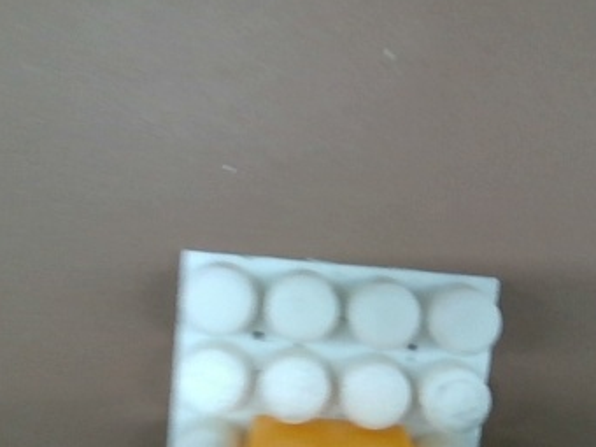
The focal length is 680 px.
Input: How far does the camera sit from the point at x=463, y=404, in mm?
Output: 259 millimeters
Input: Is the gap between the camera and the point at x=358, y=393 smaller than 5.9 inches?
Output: nope
